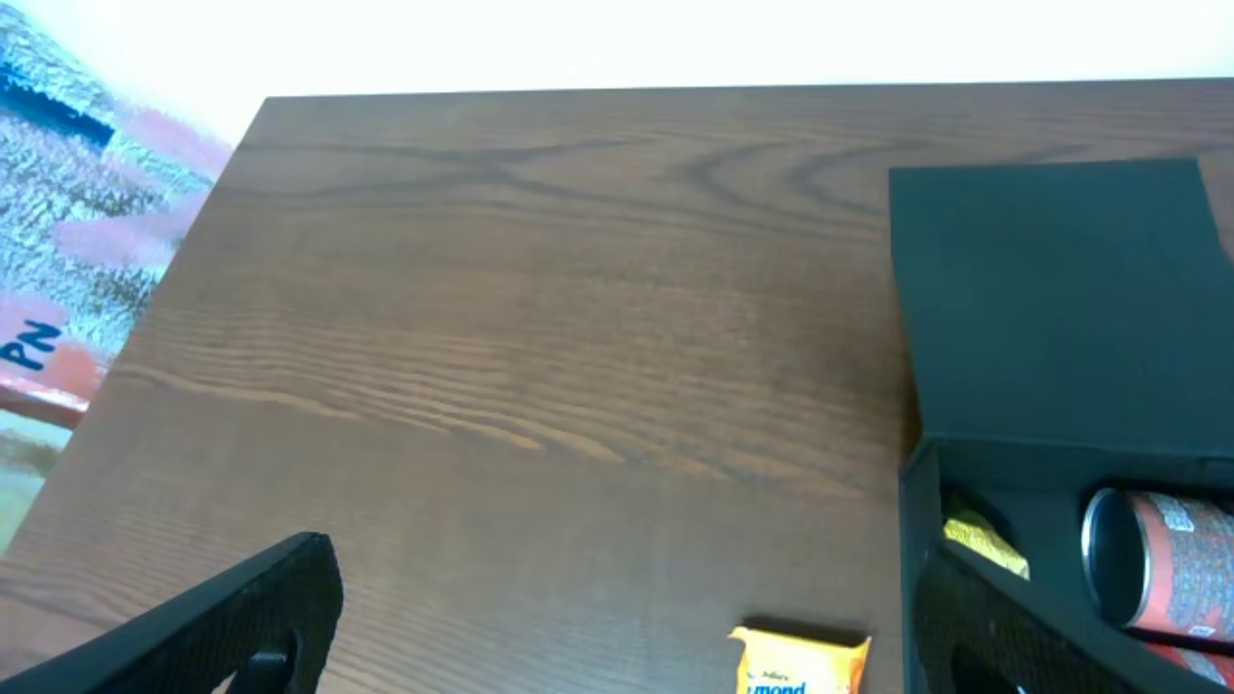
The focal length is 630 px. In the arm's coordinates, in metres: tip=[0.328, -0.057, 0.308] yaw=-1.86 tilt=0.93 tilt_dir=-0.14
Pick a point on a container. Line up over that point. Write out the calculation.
Container: pixel (1061, 290)
Where the gripper would land: (724, 635)
Offset right in the image ≈ 0.231 m
Offset up in the image ≈ 0.202 m
Image right, in the arm's axes = (cos(yaw), sin(yaw)) = (cos(-1.86), sin(-1.86)) = (-0.285, -0.958)
Image up, in the arm's axes = (-sin(yaw), cos(yaw)) = (0.958, -0.285)
Move = offset right × image right + offset up × image up = 0.231 × (-0.285, -0.958) + 0.202 × (0.958, -0.285) = (0.128, -0.279) m
New position = tip + move = (0.328, -0.057) + (0.128, -0.279) = (0.456, -0.336) m
Length of the move = √(0.128² + (-0.279)²) = 0.307 m
Lined up to begin with (within 0.02 m)? 0.307 ≥ 0.02, so no
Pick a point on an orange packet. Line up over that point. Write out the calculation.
Orange packet: pixel (793, 660)
Where the gripper would land: (724, 635)
Offset right in the image ≈ 0.038 m
Offset up in the image ≈ -0.013 m
Image right, in the arm's axes = (cos(yaw), sin(yaw)) = (cos(-1.86), sin(-1.86)) = (-0.285, -0.958)
Image up, in the arm's axes = (-sin(yaw), cos(yaw)) = (0.958, -0.285)
Move = offset right × image right + offset up × image up = 0.038 × (-0.285, -0.958) + (-0.013) × (0.958, -0.285) = (-0.023, -0.033) m
New position = tip + move = (0.328, -0.057) + (-0.023, -0.033) = (0.305, -0.090) m
Length of the move = √((-0.023)² + (-0.033)²) = 0.040 m
Lined up to begin with (within 0.02 m)? 0.040 ≥ 0.02, so no
